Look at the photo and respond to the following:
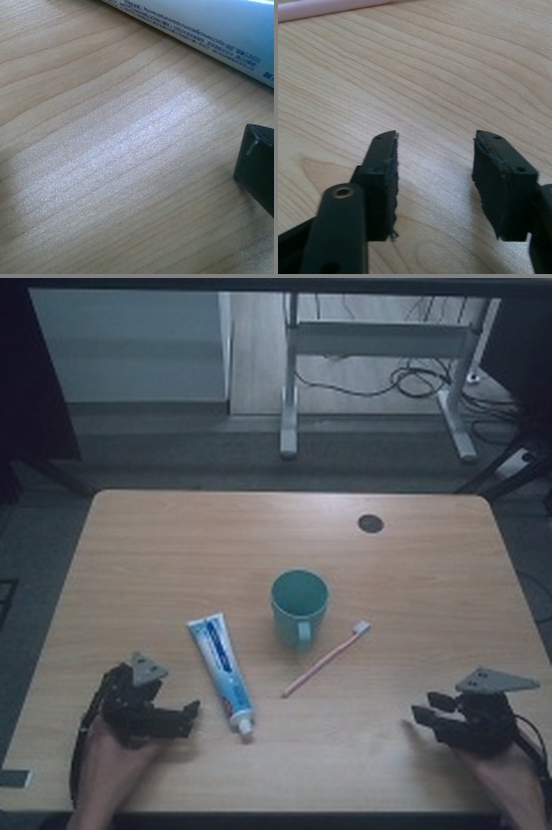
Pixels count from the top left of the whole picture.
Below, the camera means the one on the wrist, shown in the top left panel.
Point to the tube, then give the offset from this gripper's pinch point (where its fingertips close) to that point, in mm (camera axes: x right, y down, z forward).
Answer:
(253, 39), offset (53, -41, -5)

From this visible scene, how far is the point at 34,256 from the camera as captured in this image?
8.2 centimetres

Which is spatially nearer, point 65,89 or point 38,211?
point 38,211

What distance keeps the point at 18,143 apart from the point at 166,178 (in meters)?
0.062

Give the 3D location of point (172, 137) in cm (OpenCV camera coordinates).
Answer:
(1.5, 0.0, 10.9)

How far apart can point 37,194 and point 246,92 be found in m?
0.104

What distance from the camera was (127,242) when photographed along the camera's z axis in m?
0.090

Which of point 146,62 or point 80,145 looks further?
point 146,62

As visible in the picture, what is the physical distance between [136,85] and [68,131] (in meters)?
0.039

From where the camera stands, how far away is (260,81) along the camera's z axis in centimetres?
12.3

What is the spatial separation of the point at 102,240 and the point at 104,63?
0.079 meters

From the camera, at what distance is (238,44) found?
110mm

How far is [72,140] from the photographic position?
10.1 centimetres

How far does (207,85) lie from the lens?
0.122m

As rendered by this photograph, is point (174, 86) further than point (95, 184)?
Yes

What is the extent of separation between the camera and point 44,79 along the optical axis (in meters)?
0.110

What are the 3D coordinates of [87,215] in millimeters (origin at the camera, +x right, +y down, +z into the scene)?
(-19, 29, 91)

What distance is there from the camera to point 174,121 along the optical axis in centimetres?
11.2
